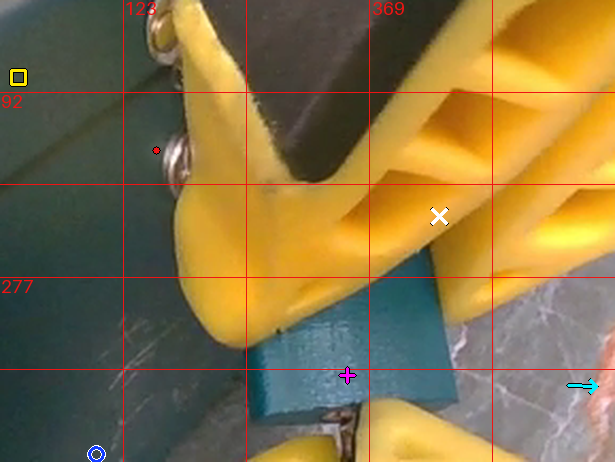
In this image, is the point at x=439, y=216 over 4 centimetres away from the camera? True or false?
true
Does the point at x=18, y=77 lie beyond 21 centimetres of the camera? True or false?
false
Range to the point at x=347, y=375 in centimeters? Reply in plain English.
Depth: 9.3 centimetres.
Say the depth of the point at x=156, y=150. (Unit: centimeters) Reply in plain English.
Maybe 11.3 centimetres.
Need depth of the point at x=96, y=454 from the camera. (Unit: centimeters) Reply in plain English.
13.6 centimetres or so.
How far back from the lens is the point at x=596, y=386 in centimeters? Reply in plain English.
Maybe 15.9 centimetres.
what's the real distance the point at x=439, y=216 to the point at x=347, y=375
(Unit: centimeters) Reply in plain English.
~2.2 centimetres
